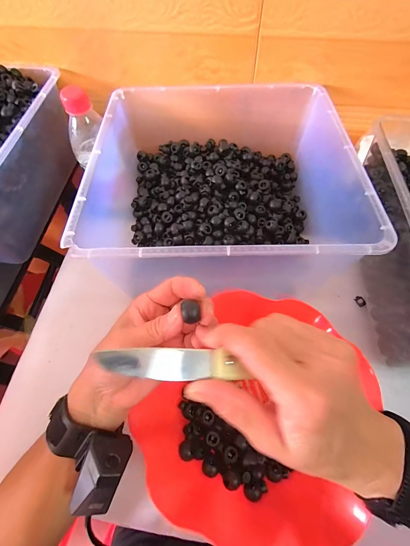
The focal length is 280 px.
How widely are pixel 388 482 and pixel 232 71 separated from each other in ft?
1.58

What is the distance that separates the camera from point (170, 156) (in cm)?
43.9

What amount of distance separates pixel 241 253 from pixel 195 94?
30.7 centimetres

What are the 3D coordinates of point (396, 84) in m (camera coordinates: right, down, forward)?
(0.266, -0.263, 0.384)

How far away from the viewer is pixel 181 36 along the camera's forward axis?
1.212ft

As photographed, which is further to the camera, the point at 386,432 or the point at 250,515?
the point at 250,515

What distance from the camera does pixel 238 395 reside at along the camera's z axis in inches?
6.58

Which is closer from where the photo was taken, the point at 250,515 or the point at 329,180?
the point at 250,515

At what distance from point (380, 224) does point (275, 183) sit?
0.22 m

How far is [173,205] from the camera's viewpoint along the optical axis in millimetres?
398

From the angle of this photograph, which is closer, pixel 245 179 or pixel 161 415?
pixel 161 415

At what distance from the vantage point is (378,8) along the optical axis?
321mm

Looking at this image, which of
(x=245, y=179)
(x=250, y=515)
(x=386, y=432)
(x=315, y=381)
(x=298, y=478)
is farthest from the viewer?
(x=245, y=179)

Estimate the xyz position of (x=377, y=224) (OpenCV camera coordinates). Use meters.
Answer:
(0.161, -0.045, 0.257)

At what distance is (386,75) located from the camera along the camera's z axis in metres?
0.38

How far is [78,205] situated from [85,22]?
304mm

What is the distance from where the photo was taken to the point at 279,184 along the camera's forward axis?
17.40 inches

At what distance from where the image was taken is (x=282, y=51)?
0.37 m

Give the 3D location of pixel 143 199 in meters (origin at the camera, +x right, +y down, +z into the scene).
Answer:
(-0.090, -0.109, 0.405)

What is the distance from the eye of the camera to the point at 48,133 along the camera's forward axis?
41.8 centimetres

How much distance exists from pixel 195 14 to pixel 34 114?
24.8cm

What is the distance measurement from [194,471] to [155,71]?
0.52m

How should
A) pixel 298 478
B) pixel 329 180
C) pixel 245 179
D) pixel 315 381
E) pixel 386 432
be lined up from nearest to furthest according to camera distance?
pixel 315 381 < pixel 386 432 < pixel 298 478 < pixel 329 180 < pixel 245 179
